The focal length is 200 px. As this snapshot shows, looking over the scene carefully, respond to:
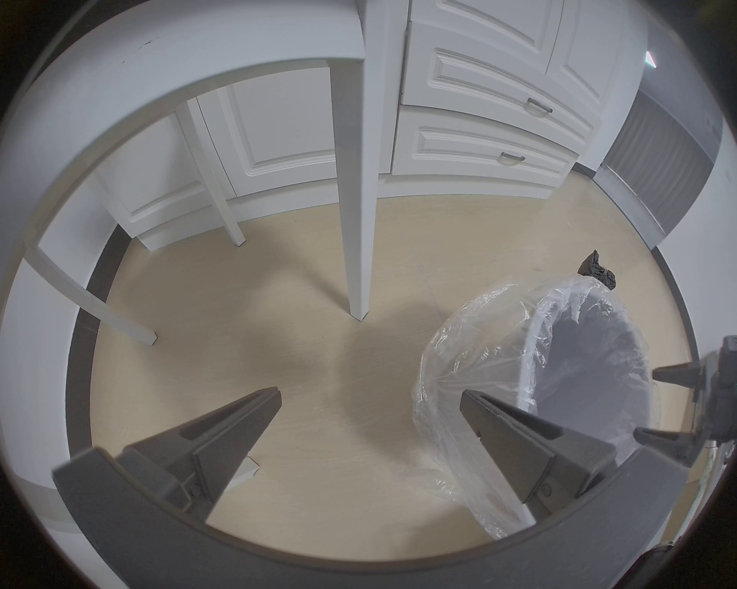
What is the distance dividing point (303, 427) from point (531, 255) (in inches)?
27.40

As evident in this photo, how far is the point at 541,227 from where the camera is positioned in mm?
547

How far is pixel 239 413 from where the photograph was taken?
0.198 ft

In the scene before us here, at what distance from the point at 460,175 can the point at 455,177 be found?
1.7 centimetres

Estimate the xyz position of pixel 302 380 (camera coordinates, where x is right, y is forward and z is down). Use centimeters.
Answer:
(-11.0, 30.8, 14.2)

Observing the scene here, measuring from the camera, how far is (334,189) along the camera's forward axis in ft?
1.624

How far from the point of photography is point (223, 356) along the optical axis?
0.317 m

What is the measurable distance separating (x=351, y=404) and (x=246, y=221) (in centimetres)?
54.4

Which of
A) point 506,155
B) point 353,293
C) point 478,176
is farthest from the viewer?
point 478,176

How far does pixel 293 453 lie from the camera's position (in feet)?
0.815

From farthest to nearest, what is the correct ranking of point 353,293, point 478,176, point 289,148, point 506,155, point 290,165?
1. point 478,176
2. point 506,155
3. point 290,165
4. point 289,148
5. point 353,293

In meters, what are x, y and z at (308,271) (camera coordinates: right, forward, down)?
(-0.128, 0.416, -0.051)

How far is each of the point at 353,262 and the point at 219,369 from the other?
0.325 m

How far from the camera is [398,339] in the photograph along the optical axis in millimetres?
351

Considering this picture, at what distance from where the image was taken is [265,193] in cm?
44.5

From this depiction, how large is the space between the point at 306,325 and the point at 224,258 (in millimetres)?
299

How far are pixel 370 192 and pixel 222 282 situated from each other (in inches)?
16.67

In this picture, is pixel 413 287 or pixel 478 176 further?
pixel 478 176

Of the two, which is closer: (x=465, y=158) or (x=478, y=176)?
(x=465, y=158)

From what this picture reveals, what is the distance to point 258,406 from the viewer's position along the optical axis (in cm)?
7.3

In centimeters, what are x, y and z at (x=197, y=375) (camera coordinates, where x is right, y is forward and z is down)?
(-33.0, 29.3, 15.5)

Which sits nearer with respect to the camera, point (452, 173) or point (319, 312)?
point (319, 312)

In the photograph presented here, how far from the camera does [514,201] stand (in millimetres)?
611
